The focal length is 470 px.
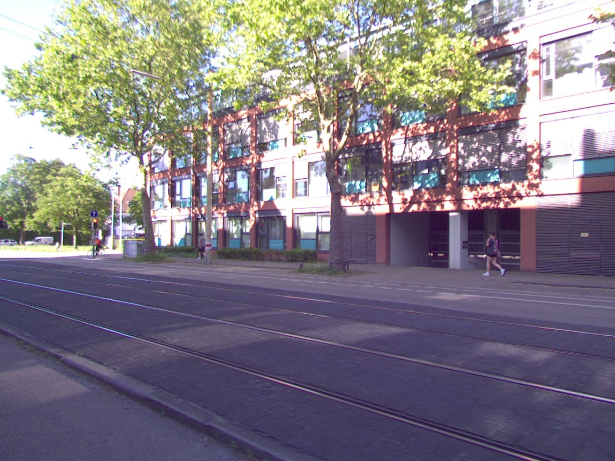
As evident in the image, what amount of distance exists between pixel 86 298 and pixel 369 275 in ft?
37.5

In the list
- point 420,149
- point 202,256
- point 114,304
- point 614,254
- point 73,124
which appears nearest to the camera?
point 114,304

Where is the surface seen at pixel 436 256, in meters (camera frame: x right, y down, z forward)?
(8.45, 1.65, 30.20)

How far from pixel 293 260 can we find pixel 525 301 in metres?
17.3

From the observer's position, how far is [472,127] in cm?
2092

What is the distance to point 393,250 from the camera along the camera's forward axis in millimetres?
24937

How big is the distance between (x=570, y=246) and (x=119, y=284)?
16474 mm

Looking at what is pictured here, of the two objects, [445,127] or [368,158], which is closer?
[445,127]

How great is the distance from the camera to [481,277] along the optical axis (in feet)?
55.8

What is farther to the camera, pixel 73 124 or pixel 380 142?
pixel 73 124

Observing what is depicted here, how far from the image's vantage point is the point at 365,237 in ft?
83.3

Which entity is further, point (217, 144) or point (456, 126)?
point (217, 144)

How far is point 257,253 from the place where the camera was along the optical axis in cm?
2917

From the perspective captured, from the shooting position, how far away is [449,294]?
12163mm

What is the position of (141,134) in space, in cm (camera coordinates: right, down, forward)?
(-1078, -608, 3126)

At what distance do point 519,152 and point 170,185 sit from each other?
29.1 metres

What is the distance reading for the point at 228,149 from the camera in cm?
3437

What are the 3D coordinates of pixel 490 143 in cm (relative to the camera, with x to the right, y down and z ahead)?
(820, -376, 2045)

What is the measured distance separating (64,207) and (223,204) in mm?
25354

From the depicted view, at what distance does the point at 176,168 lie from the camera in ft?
131

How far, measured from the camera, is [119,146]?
3320cm

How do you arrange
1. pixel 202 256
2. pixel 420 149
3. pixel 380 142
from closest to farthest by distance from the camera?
pixel 420 149, pixel 380 142, pixel 202 256

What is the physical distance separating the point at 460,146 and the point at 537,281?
8468 millimetres
